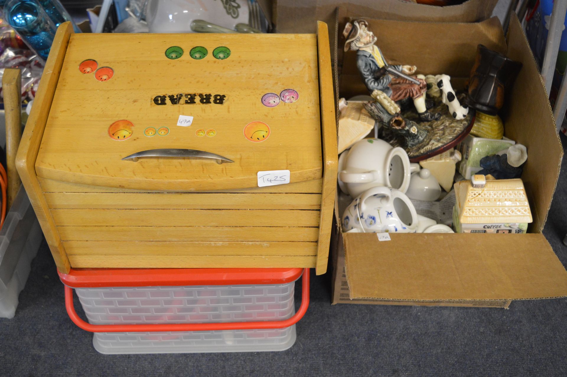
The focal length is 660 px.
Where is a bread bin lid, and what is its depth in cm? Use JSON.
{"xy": [174, 90], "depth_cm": 85.3}
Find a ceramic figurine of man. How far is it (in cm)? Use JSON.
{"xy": [379, 75], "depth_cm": 105.4}
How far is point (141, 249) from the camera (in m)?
0.881
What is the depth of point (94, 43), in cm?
89.2
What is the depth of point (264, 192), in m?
0.808
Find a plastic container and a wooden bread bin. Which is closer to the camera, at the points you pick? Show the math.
Plastic container: at (186, 309), depth ≈ 98.5 cm
Wooden bread bin: at (173, 176), depth ≈ 77.8 cm
Comparison: 77.8 < 98.5
Closer: wooden bread bin
